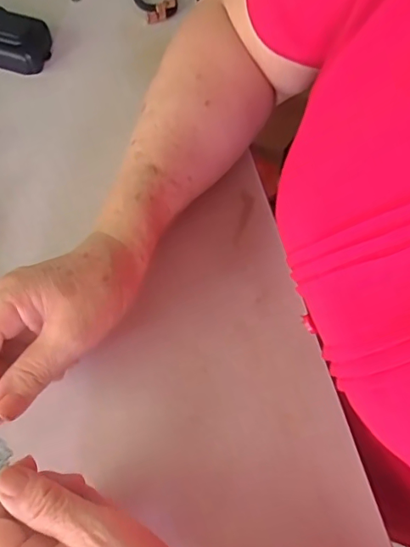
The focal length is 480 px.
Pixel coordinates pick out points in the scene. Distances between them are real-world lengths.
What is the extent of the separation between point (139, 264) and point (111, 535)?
6.42 inches

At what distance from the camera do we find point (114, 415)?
0.335m

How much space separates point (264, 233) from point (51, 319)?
204mm

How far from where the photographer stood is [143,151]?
0.346m

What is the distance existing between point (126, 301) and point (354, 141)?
0.483 ft

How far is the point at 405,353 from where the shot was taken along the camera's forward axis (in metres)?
0.245

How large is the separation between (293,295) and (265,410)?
9.1 cm

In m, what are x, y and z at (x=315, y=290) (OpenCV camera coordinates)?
(0.056, 0.011, 0.284)

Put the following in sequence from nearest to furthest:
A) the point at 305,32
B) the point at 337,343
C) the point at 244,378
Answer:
1. the point at 337,343
2. the point at 305,32
3. the point at 244,378

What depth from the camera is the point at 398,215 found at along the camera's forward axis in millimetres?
253

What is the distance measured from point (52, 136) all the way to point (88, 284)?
197 mm

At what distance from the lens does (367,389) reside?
265 millimetres

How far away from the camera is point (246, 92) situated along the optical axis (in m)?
0.386

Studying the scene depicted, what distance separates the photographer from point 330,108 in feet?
0.907

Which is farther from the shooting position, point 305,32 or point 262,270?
point 262,270

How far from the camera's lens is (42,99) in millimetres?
427

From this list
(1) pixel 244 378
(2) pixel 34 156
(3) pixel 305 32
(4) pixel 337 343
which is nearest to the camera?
(4) pixel 337 343

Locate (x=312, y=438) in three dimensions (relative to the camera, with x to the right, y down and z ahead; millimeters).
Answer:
(72, 119, 355)

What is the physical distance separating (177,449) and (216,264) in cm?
14.4

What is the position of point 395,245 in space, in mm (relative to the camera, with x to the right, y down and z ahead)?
(85, -11, 254)

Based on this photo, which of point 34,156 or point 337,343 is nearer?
point 337,343

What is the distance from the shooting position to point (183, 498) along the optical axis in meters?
0.318
